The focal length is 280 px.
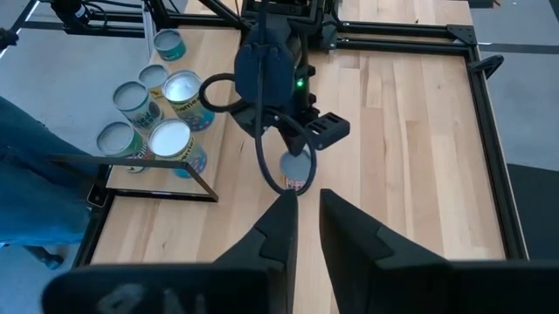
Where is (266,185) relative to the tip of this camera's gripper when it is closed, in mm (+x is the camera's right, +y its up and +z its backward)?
(-34, -40, -440)

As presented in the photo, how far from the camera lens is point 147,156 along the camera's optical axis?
50.7 centimetres

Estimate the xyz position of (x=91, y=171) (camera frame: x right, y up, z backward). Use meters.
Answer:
(-0.330, -0.028, -0.492)

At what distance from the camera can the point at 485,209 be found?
1.665ft

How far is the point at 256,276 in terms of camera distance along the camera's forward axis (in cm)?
3.3

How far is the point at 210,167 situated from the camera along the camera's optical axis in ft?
1.721

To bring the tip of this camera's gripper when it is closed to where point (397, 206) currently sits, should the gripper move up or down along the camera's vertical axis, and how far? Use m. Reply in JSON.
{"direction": "down", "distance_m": 0.075}

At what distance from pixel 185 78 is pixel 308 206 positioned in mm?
318

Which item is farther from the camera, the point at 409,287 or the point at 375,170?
the point at 375,170

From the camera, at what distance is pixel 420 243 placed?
19.27 inches

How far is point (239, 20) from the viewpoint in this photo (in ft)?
2.151

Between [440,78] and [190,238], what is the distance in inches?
24.87

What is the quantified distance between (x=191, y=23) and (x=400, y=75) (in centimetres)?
52.4

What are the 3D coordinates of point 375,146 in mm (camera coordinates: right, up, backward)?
(195, 17, -573)

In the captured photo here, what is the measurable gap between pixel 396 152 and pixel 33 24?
268.6 cm

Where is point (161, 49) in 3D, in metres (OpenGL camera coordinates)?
(-0.257, 0.232, -0.614)

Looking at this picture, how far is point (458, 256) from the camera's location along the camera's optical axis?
1.563 ft

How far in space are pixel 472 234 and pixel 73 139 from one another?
188.9cm

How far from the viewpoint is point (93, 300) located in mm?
35

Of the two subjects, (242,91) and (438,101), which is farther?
(438,101)

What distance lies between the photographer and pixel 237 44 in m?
0.651

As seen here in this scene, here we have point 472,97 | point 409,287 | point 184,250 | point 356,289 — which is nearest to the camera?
point 409,287

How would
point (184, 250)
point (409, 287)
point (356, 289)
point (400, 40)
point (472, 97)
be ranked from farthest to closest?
1. point (400, 40)
2. point (472, 97)
3. point (184, 250)
4. point (356, 289)
5. point (409, 287)

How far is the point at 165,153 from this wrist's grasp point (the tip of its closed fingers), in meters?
0.370

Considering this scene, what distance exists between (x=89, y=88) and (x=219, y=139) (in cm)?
166.2

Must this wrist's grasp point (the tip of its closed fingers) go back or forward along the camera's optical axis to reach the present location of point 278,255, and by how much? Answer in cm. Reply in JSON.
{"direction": "back", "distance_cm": 5.1}
